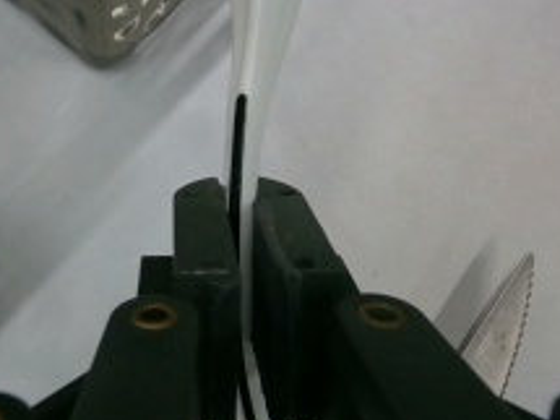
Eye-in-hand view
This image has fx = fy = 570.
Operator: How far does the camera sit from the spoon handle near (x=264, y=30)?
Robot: 8.7 cm
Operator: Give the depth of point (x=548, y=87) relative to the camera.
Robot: 21.7 cm
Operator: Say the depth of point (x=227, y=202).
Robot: 9.5 cm
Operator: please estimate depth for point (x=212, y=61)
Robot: 18.8 cm
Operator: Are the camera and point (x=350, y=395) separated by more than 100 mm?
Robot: No
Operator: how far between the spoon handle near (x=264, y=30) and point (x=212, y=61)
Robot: 10.5 cm
